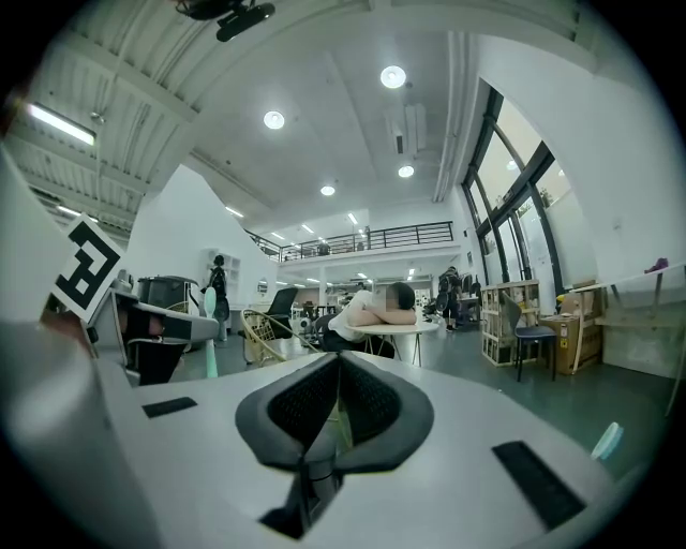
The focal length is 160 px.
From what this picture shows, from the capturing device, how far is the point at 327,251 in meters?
6.738

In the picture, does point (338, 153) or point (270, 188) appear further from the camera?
point (270, 188)

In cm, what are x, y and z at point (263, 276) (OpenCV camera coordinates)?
(-238.2, 15.4, 461.4)

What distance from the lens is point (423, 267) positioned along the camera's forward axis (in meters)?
5.969

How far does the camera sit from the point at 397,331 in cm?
64.6

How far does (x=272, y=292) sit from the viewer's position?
495.8 centimetres

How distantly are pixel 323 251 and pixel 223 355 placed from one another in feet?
17.823

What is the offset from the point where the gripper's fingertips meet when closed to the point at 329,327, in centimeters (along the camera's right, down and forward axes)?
(-9.1, 41.1, 117.0)

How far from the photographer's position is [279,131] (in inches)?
141.75

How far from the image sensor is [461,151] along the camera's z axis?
119.84 inches

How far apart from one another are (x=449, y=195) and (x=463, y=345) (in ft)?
16.920

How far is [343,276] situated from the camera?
713.0 centimetres

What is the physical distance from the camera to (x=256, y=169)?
16.029 ft

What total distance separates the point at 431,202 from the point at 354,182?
3.100 metres

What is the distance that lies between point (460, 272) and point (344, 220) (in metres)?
5.031

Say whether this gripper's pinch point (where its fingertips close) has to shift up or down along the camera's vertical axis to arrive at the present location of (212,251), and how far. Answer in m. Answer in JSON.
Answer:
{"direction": "up", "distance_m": 0.498}

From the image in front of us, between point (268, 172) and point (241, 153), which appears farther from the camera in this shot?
point (268, 172)

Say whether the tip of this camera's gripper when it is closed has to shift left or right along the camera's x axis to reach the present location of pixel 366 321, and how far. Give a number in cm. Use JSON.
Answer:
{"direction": "right", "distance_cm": 13.6}

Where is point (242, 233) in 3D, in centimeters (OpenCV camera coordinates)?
(-274.6, -105.3, 401.9)

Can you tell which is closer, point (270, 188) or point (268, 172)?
point (268, 172)

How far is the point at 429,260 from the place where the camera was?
528.5 centimetres

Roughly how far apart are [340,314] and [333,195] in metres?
6.167

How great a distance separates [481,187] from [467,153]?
3.123 ft

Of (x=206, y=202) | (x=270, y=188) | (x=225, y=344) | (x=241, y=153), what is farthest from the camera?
(x=270, y=188)

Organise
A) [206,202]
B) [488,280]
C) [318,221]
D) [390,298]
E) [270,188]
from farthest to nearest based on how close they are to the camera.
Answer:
[318,221]
[270,188]
[488,280]
[206,202]
[390,298]

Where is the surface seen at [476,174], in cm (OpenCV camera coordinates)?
(371.5, -266.9, 326.5)

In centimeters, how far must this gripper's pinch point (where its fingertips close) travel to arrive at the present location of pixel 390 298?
81.0
